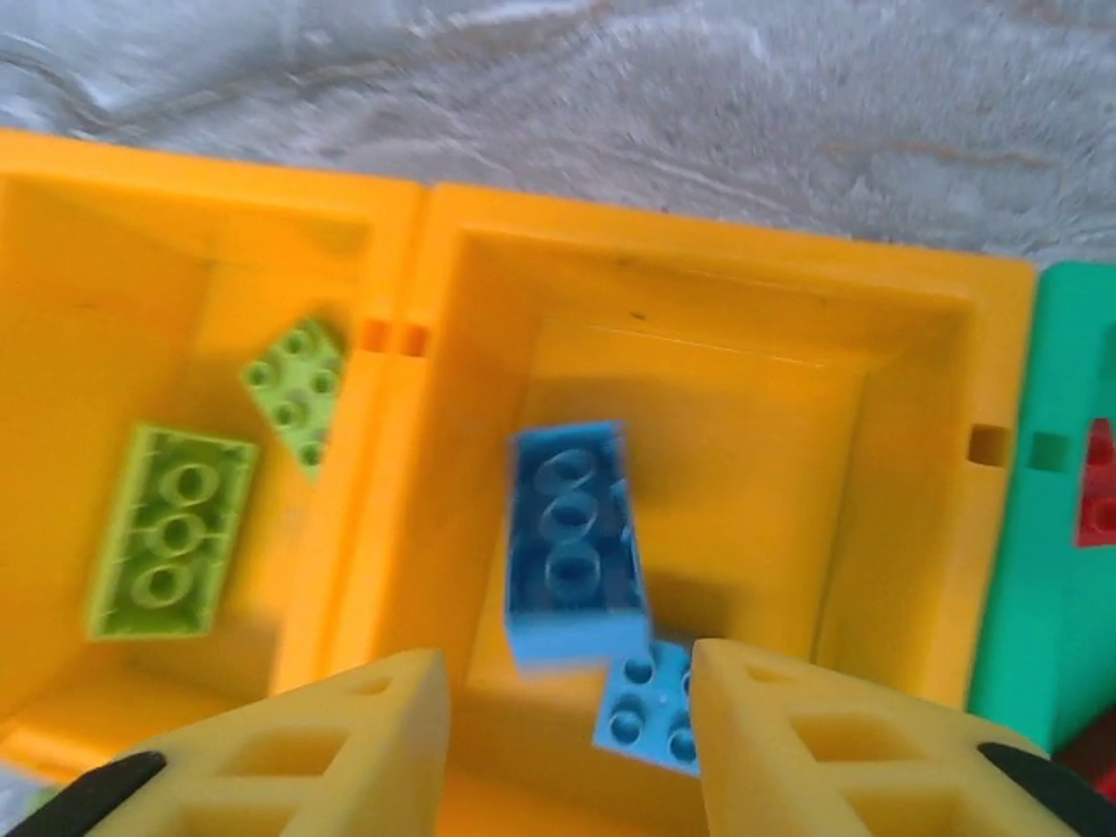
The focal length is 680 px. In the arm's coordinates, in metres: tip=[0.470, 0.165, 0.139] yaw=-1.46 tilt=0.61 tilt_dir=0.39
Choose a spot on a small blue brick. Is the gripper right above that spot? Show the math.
Small blue brick: pixel (576, 605)
Spot straight below the gripper: (615, 616)
Error right in the picture ≈ -0.009 m
Error up in the picture ≈ 0.002 m
Picture right, in the arm's axes = (cos(yaw), sin(yaw)) = (cos(-1.46), sin(-1.46)) = (0.111, -0.994)
Picture up, in the arm's axes = (-sin(yaw), cos(yaw)) = (0.994, 0.111)
Move = error right * picture right + error up * picture up = -0.009 * (0.111, -0.994) + 0.002 * (0.994, 0.111) = (0.001, 0.009) m
Goal = tip + move = (0.470, 0.165) + (0.001, 0.009) = (0.471, 0.174) m
Length of the move = sqrt(0.001^2 + 0.009^2) = 0.009 m
Lined up (within 0.02 m)? 0.009 < 0.02, so yes
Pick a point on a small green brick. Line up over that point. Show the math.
Small green brick: pixel (183, 487)
Spot straight below the gripper: (615, 616)
Error right in the picture ≈ -0.137 m
Error up in the picture ≈ 0.033 m
Picture right, in the arm's axes = (cos(yaw), sin(yaw)) = (cos(-1.46), sin(-1.46)) = (0.111, -0.994)
Picture up, in the arm's axes = (-sin(yaw), cos(yaw)) = (0.994, 0.111)
Move = error right * picture right + error up * picture up = -0.137 * (0.111, -0.994) + 0.033 * (0.994, 0.111) = (0.018, 0.140) m
Goal = tip + move = (0.470, 0.165) + (0.018, 0.140) = (0.488, 0.305) m
Length of the move = sqrt(0.018^2 + 0.140^2) = 0.141 m
Lined up before moving (within 0.02 m)? 0.141 >= 0.02, so no
